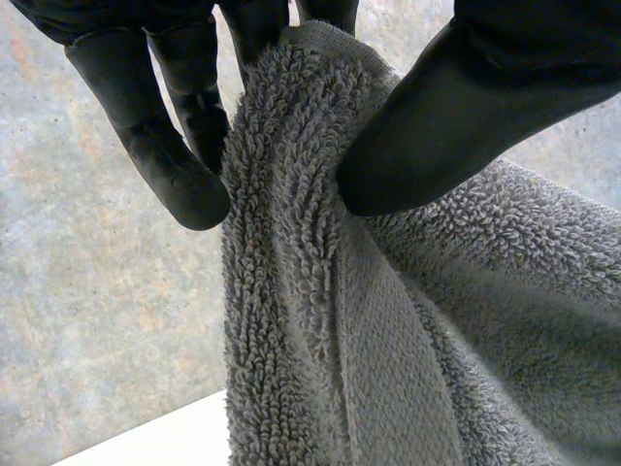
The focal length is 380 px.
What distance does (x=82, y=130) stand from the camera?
577 millimetres

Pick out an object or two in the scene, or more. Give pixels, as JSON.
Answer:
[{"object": "towel", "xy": [408, 331]}]

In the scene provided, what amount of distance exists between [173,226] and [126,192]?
8.7 cm

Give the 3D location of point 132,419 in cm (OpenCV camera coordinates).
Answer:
(-27.8, 28.6, 58.7)

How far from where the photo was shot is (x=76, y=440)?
0.568 metres

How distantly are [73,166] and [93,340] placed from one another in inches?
10.49

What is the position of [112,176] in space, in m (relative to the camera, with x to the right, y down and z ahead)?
(-0.309, -0.093, 0.587)

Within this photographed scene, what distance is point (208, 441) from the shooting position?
461 millimetres

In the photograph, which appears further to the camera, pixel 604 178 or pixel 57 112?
pixel 604 178

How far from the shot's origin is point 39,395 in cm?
55.7

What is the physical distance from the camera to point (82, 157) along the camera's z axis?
0.577m

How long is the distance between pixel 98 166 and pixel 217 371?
374 mm

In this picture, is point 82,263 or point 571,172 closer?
point 82,263

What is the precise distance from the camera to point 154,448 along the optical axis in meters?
0.495

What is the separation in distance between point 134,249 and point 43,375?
8.83 inches

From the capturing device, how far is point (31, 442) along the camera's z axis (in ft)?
1.817

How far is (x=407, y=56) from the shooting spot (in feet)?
2.344

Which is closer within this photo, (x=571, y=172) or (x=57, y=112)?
(x=57, y=112)
